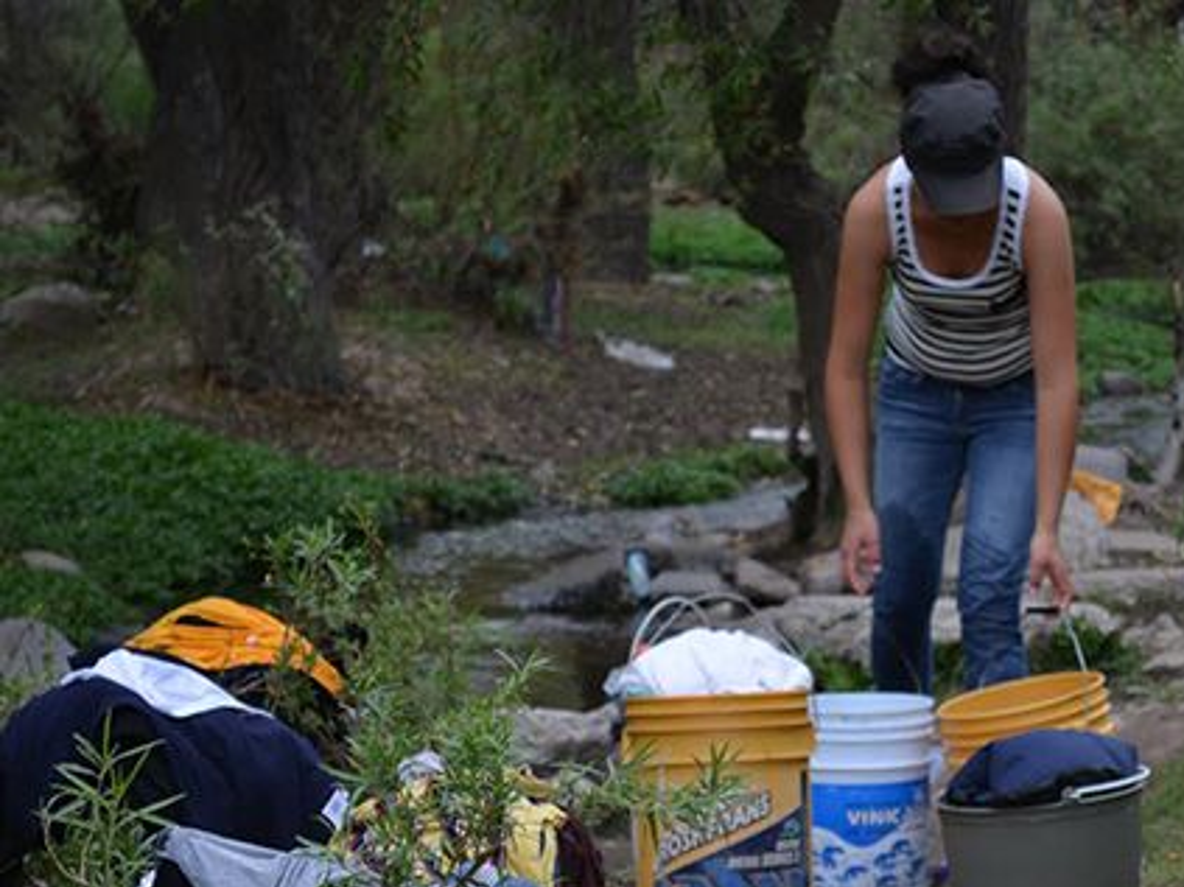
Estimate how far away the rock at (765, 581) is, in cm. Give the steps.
Edge pixels: (733, 562), (796, 596)
Physical size ≈ 31.2 cm
Size in pixels = sqrt((796 - 733)^2 + (596 - 562)^2) = 72 px
Focal length ≈ 2790 px
Distance from the camera = focal length * physical size / size in pixels = 2790 * 31.2 / 72 = 1209.0 cm
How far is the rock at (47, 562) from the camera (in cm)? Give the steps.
Edge pixels: (20, 556), (80, 567)
Physical size ≈ 26.0 cm
Size in pixels = sqrt((80 - 20)^2 + (567 - 556)^2) = 61 px
Distance from the camera = focal length * physical size / size in pixels = 2790 * 26.0 / 61 = 1189.2 cm
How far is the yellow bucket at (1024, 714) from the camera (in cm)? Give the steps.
Edge pixels: (939, 737), (1109, 694)
Physical size ≈ 38.2 cm
Size in pixels = sqrt((1109 - 939)^2 + (737 - 694)^2) = 175 px
Distance from the camera = focal length * physical size / size in pixels = 2790 * 38.2 / 175 = 609.0 cm
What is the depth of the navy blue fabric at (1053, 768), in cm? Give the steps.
Edge pixels: (944, 789), (1141, 760)
Physical size ≈ 39.1 cm
Size in pixels = sqrt((1141 - 944)^2 + (789 - 760)^2) = 199 px
Distance from the camera = focal length * physical size / size in pixels = 2790 * 39.1 / 199 = 548.2 cm
